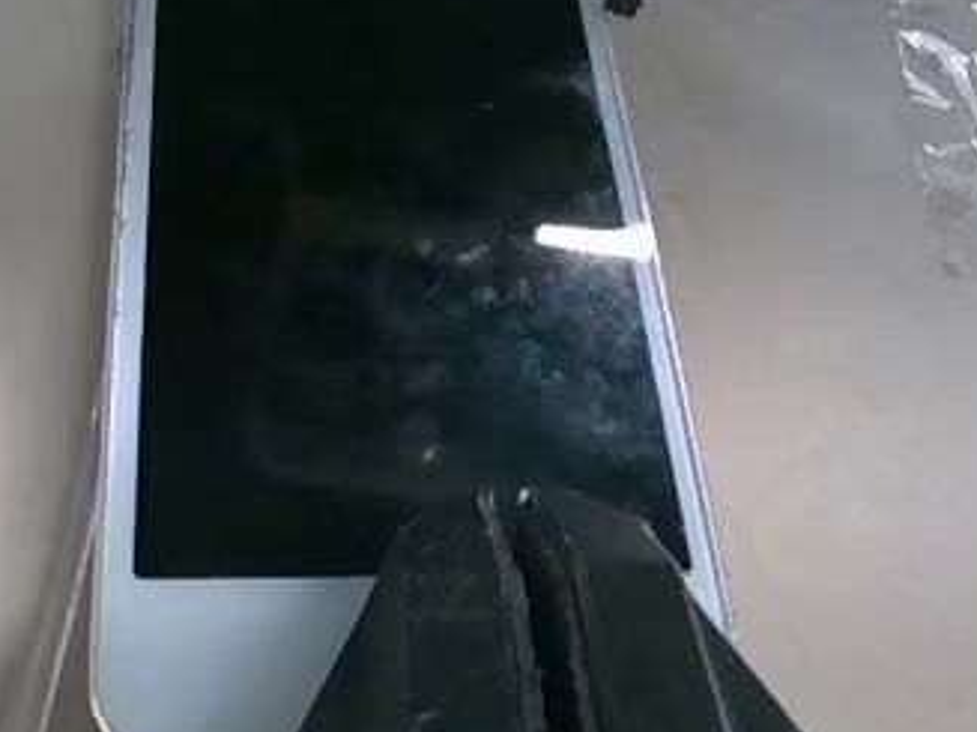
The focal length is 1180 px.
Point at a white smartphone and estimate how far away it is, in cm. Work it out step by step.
Position in the image: (386, 285)
Opposite edges: (113, 334), (648, 220)
Span in the image = sqrt((648 - 113)^2 + (334 - 220)^2) = 547 px
Actual span: about 6.0 cm
Distance = focal length * actual span / span in the image = 1180 * 6.0 / 547 = 12.9 cm
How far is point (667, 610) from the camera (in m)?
0.073
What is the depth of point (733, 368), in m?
0.131
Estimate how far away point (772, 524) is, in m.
0.122
